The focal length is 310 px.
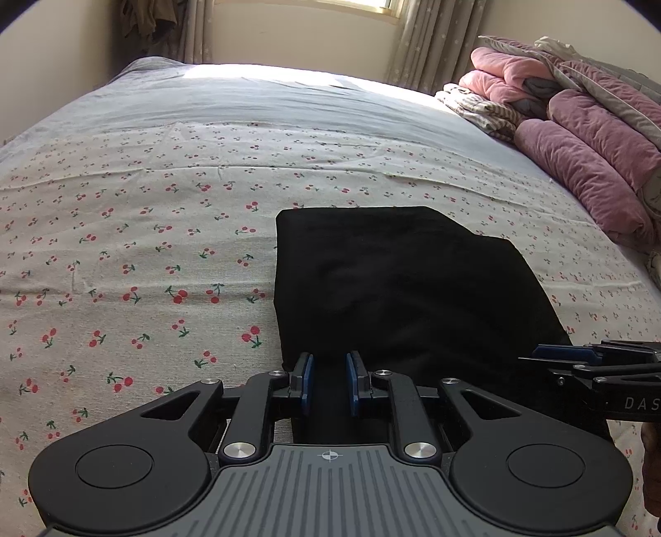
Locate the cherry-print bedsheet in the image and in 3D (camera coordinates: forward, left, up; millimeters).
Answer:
(123, 247), at (222, 181, 32)

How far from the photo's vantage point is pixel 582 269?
0.36 m

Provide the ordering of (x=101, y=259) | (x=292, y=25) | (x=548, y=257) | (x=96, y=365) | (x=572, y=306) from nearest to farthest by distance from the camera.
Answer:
(x=96, y=365) → (x=101, y=259) → (x=572, y=306) → (x=548, y=257) → (x=292, y=25)

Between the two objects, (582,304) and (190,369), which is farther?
(582,304)

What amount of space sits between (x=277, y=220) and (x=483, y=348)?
0.664 ft

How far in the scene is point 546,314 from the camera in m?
0.24

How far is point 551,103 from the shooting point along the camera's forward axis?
72.1 cm

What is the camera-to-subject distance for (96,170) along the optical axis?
29.8 cm

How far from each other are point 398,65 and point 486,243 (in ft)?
7.47

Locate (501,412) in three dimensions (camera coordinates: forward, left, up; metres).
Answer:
(0.073, -0.049, -0.037)

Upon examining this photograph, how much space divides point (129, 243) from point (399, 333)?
0.23 meters

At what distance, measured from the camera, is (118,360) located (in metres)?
0.16

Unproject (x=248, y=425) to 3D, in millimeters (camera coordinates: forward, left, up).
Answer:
(68, 20, -35)

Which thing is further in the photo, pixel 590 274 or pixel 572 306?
pixel 590 274

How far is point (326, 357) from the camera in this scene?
168 millimetres

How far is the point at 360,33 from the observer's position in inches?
69.91

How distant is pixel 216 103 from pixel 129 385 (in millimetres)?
640

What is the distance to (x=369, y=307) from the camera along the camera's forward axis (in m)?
0.19
